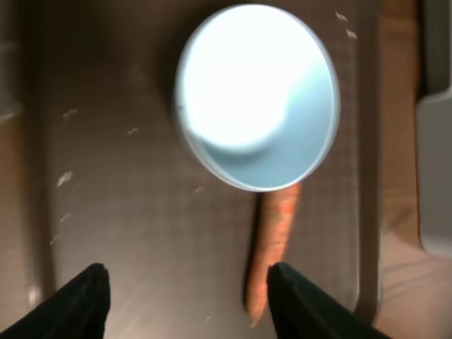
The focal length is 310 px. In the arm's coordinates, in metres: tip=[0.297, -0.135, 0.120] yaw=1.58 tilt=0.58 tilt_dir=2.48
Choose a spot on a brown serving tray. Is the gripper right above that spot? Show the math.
Brown serving tray: pixel (149, 217)
Spot straight below the gripper: (115, 215)
Offset right in the picture ≈ 0.024 m
Offset up in the picture ≈ -0.003 m
Picture right, in the arm's axes = (cos(yaw), sin(yaw)) = (cos(1.58), sin(1.58)) = (-0.009, 1.000)
Picture up, in the arm's axes = (-sin(yaw), cos(yaw)) = (-1.000, -0.009)
Move = offset right × picture right + offset up × picture up = 0.024 × (-0.009, 1.000) + (-0.003) × (-1.000, -0.009) = (0.003, 0.024) m
Goal = tip + move = (0.297, -0.135) + (0.003, 0.024) = (0.300, -0.111) m
Distance to move = √(0.003² + 0.024²) = 0.024 m
Lined up (within 0.02 m)? 0.024 ≥ 0.02, so no
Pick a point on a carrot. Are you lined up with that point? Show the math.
Carrot: pixel (279, 203)
Spot straight below the gripper: (115, 215)
Offset right in the picture ≈ 0.118 m
Offset up in the picture ≈ 0.006 m
Picture right, in the arm's axes = (cos(yaw), sin(yaw)) = (cos(1.58), sin(1.58)) = (-0.009, 1.000)
Picture up, in the arm's axes = (-sin(yaw), cos(yaw)) = (-1.000, -0.009)
Move = offset right × picture right + offset up × picture up = 0.118 × (-0.009, 1.000) + 0.006 × (-1.000, -0.009) = (-0.007, 0.118) m
Goal = tip + move = (0.297, -0.135) + (-0.007, 0.118) = (0.290, -0.017) m
Distance to move = √((-0.007)² + 0.118²) = 0.118 m
Lined up (within 0.02 m)? 0.118 ≥ 0.02, so no
